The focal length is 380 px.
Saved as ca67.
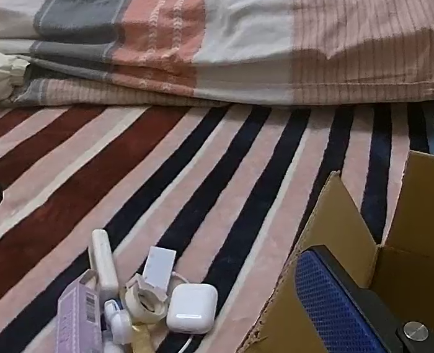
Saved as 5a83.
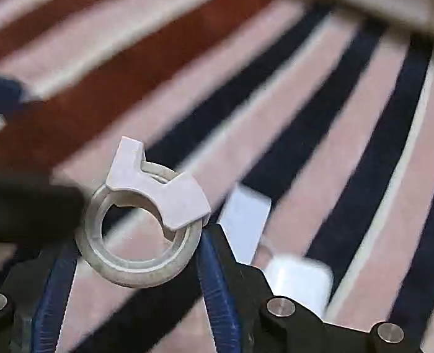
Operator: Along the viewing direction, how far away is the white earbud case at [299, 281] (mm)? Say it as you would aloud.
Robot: two hundred eighteen millimetres
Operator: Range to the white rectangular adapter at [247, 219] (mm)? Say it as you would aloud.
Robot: two hundred forty-three millimetres
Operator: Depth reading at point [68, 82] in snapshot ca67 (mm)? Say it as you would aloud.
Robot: six hundred seventy-six millimetres
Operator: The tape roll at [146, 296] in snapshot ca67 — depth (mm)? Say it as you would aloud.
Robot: three hundred forty millimetres
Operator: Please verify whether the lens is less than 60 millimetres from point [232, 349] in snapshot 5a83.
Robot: no
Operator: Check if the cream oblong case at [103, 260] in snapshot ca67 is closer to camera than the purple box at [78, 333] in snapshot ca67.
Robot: no
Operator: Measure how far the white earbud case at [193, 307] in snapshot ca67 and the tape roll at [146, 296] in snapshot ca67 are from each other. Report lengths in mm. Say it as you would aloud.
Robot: forty-five millimetres
